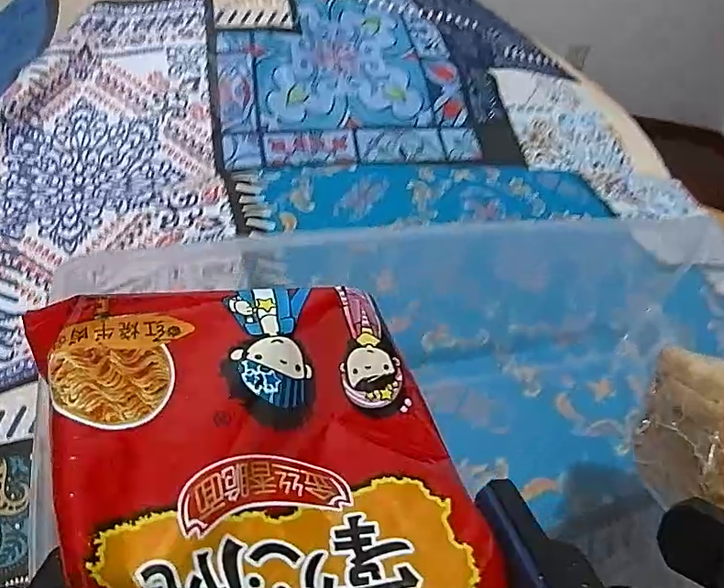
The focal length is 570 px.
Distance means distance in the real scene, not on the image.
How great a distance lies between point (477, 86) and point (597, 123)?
0.120m

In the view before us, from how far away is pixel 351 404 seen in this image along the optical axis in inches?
4.10

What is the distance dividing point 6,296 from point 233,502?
0.232 metres

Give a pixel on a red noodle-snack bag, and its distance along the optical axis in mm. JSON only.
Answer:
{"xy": [264, 522], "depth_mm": 81}

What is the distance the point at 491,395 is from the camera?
0.223 metres

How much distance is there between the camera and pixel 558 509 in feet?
0.625

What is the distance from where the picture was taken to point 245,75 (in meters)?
0.375

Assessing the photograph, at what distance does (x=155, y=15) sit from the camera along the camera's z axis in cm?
36.3

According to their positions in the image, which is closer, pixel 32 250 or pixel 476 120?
pixel 32 250

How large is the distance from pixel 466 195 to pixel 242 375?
241mm

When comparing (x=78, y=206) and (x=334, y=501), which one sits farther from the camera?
(x=78, y=206)

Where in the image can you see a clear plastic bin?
[667, 266]

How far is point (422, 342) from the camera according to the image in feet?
0.778

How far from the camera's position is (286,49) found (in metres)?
0.390

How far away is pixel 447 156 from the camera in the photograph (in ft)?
1.328

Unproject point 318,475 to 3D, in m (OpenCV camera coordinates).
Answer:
(-0.007, 0.030, 0.090)

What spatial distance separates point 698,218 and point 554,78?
0.195m

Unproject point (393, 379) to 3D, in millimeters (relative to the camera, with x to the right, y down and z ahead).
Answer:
(6, 17, 113)

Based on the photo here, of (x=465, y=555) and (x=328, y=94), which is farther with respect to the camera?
(x=328, y=94)
